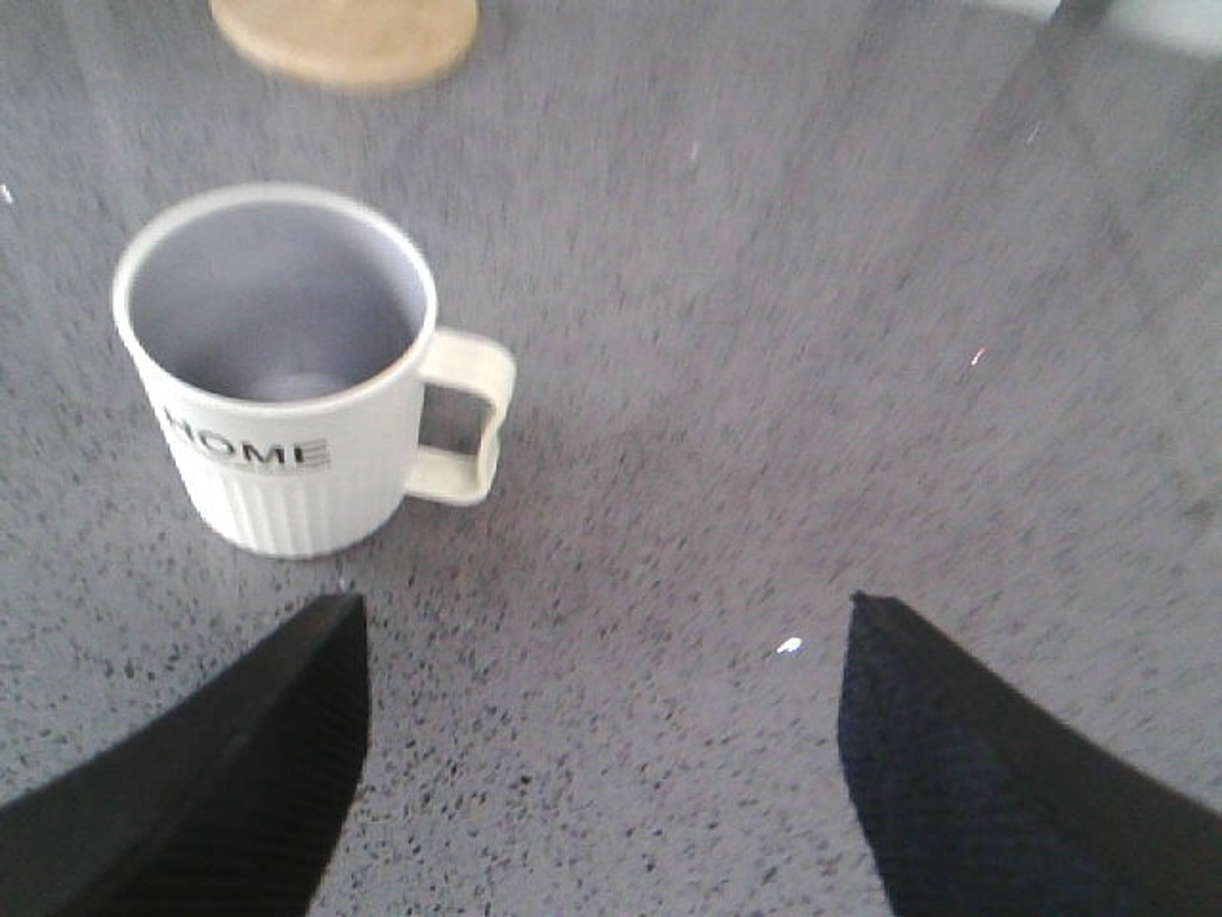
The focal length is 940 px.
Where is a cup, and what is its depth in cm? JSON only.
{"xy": [291, 266], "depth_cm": 31.1}
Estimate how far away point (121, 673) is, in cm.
29.4
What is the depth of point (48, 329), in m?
0.357
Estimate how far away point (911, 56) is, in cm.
58.5
